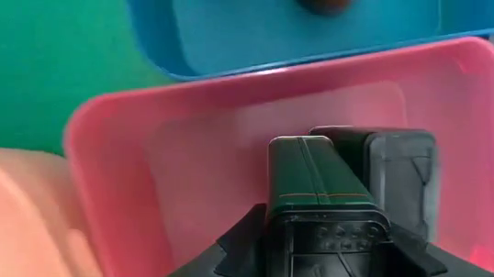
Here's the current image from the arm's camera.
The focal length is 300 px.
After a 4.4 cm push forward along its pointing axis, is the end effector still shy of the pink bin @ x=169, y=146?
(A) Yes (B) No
(A)
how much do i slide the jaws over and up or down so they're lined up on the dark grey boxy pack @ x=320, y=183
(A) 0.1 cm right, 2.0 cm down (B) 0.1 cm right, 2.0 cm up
(B)
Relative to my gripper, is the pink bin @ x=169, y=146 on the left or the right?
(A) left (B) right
(A)
